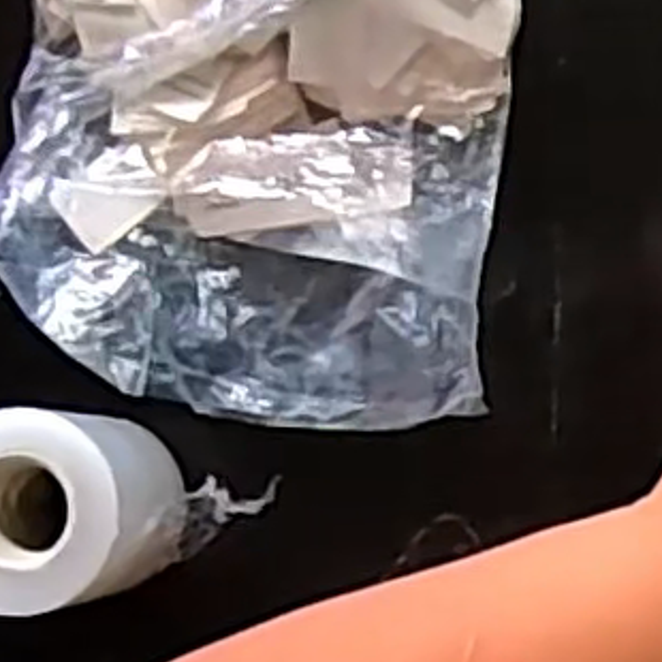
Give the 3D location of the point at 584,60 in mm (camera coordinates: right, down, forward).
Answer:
(88, -93, 467)

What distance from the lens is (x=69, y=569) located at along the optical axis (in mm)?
429

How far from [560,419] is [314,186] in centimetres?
11.8

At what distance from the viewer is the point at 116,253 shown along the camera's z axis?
0.481 meters

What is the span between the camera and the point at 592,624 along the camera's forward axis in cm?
37.6

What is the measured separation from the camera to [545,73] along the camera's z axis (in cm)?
47.0

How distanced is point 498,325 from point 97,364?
0.134 m

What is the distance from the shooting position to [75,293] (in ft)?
1.544

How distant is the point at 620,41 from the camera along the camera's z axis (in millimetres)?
464

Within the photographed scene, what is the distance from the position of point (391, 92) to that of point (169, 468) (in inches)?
5.89

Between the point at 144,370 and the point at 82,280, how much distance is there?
0.039m

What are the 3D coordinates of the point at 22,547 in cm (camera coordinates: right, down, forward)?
(-9.6, 6.9, 44.3)

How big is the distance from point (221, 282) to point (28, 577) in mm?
122

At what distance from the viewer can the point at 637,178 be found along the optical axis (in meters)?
0.460

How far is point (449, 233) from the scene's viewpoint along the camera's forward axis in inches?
16.94

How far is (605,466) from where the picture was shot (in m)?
0.456

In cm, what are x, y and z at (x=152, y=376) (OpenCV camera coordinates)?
(-5.8, 1.6, 46.3)

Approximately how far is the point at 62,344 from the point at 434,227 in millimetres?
127
